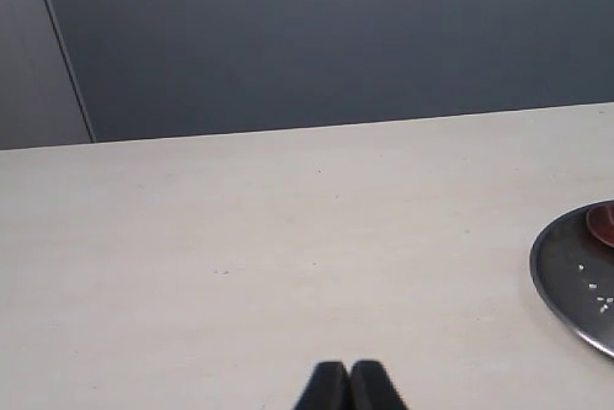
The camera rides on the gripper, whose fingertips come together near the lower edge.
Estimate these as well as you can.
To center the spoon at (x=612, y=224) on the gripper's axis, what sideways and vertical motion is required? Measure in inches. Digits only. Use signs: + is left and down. -8.2, 3.1
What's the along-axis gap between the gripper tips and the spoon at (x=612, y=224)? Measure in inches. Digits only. 13.7
